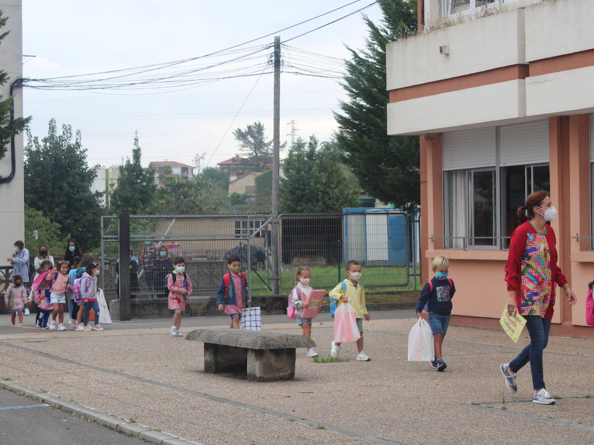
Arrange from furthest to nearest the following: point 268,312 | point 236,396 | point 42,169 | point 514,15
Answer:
point 42,169
point 268,312
point 514,15
point 236,396

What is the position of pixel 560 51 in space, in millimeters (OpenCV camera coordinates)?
(4058, -2634, 13205)

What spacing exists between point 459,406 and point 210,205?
68.6 meters

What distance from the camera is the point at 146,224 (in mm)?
20374

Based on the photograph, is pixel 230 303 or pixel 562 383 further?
pixel 230 303

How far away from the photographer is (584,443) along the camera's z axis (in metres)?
6.43

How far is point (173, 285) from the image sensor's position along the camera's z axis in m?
15.5

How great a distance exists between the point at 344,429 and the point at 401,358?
4907mm

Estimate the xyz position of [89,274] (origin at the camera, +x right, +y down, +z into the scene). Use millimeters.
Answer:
(-4014, 1007, 16625)

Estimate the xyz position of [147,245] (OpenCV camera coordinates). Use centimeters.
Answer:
(-348, 54, 2006)

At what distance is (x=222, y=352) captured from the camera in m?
10.6

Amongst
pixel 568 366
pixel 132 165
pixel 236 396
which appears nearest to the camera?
pixel 236 396

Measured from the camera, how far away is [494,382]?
9.47 metres

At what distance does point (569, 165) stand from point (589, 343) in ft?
9.31

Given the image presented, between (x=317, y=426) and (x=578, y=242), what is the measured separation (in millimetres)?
7802

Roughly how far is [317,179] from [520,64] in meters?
42.0

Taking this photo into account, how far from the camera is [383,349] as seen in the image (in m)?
12.8

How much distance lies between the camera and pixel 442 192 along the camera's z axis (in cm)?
1635

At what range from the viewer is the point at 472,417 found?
7446 mm

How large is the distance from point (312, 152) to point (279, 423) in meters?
50.6

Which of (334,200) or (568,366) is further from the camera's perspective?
(334,200)

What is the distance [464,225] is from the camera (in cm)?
1602

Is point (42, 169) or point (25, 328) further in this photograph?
point (42, 169)
